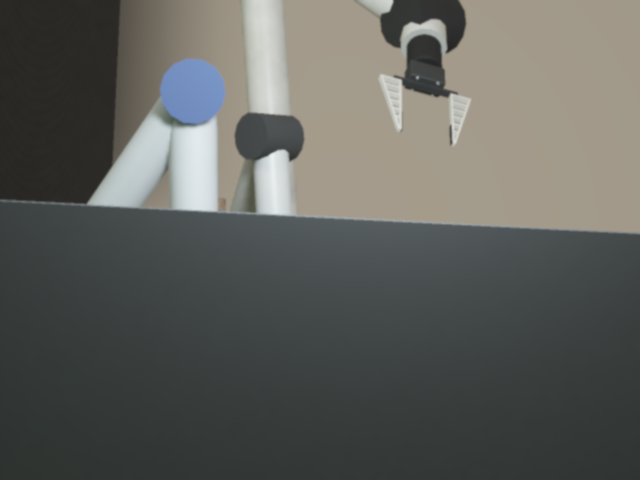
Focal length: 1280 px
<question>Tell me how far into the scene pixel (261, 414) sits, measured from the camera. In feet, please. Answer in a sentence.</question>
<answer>In camera coordinates, pixel (261, 414) has a depth of 3.7 ft.</answer>
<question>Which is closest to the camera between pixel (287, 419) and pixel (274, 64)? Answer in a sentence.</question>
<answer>Of pixel (287, 419) and pixel (274, 64), the shallower in depth is pixel (287, 419).</answer>
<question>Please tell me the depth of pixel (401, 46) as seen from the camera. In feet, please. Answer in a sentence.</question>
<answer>The camera is separated from pixel (401, 46) by 6.8 ft.</answer>
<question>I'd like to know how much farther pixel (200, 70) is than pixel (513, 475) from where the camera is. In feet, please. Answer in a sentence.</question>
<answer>Seen from the camera, pixel (200, 70) lies further off than pixel (513, 475) by about 1.6 ft.</answer>
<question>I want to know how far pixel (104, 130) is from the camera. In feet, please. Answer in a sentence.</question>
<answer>Seen from the camera, pixel (104, 130) lies at a depth of 22.8 ft.</answer>
